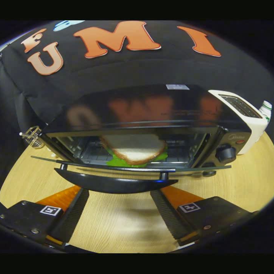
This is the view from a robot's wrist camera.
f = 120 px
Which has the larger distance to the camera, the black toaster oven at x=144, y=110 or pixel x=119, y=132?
black toaster oven at x=144, y=110
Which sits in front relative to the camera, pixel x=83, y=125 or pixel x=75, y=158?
pixel x=83, y=125
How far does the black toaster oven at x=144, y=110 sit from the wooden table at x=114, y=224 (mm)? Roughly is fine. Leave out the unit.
284
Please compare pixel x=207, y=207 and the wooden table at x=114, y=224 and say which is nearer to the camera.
pixel x=207, y=207
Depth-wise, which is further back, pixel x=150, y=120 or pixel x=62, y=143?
pixel x=62, y=143
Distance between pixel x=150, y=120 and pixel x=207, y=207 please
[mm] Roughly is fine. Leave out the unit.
147
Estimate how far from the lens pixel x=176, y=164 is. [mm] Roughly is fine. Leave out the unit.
274
